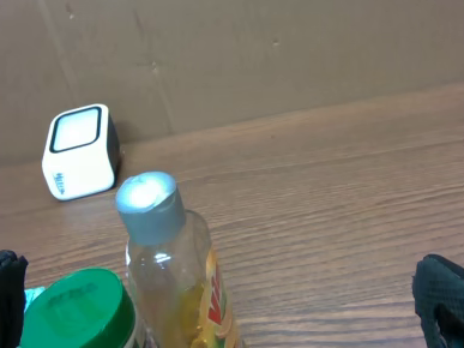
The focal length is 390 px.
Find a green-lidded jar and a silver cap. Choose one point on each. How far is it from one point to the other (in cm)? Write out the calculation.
Green-lidded jar: at (79, 316), depth: about 23.3 cm
Silver cap: at (149, 199), depth: about 18.4 cm
Difference across the image: about 9.5 cm
Depth difference = 23.3 - 18.4 = 4.9 cm
Straight-line distance = sqrt(difference across the image^2 + depth difference^2) = sqrt(9.5^2 + 4.9^2) = 10.7 cm
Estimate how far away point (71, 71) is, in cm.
62.8
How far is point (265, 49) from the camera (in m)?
0.590
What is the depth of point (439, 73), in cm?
58.9
